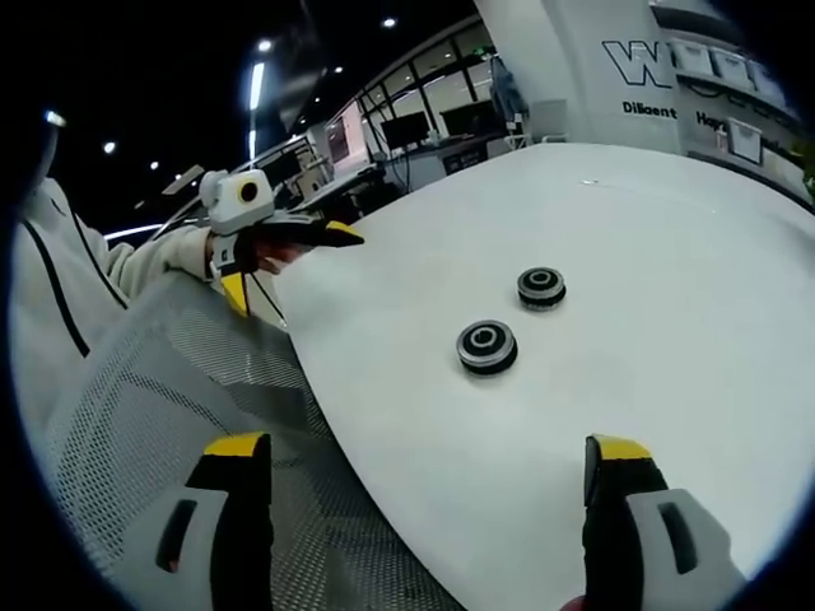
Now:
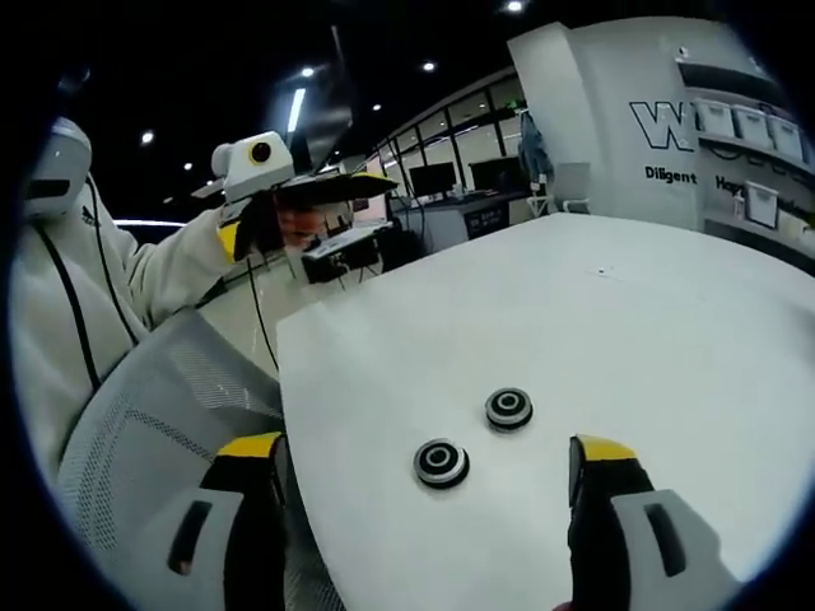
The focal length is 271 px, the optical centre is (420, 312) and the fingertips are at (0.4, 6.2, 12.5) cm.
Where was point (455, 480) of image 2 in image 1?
[505, 361]
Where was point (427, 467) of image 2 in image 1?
[472, 349]
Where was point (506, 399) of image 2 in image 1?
[537, 275]
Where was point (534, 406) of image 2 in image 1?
[565, 284]
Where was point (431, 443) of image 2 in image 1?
[473, 326]
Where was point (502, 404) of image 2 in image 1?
[534, 280]
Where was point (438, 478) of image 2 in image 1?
[487, 360]
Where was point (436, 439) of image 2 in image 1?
[477, 322]
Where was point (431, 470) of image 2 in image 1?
[477, 352]
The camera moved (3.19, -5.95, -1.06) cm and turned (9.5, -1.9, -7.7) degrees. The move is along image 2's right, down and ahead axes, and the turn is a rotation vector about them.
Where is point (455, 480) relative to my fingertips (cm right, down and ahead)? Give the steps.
Same point in image 1: (505, 361)
Lens distortion: too large to triangulate
Estimated depth ≈ 17.8 cm
Right of the camera ≈ 2.7 cm
Down from the camera ≈ 12.9 cm
Offset = (right, down, depth) - fingertips = (2.7, 12.9, 17.8) - (0.4, 6.2, 12.5) = (2.3, 6.7, 5.3) cm
Between the fingers? no
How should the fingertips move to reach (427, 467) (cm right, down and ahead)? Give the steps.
Same point in image 1: (472, 349)
Lens distortion: too large to triangulate
Estimated depth ≈ 18.6 cm
Right of the camera ≈ 0.5 cm
Down from the camera ≈ 12.1 cm
Offset = (right, down, depth) - fingertips = (0.5, 12.1, 18.6) - (0.4, 6.2, 12.5) = (0.1, 5.9, 6.1) cm
Between the fingers? no
